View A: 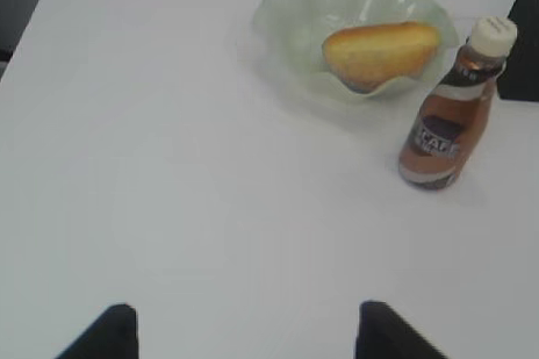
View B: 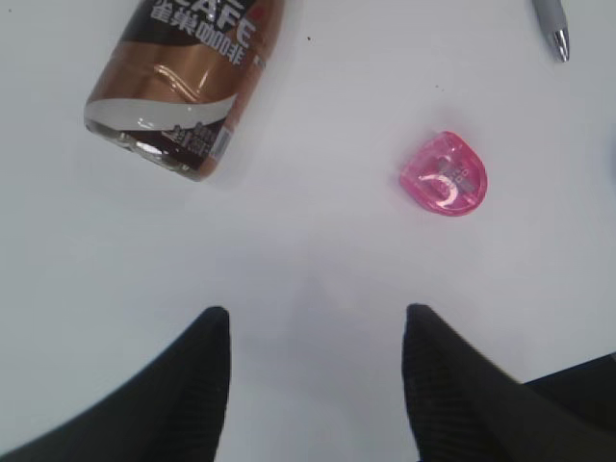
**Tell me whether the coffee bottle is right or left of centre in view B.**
left

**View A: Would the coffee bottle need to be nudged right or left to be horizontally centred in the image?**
left

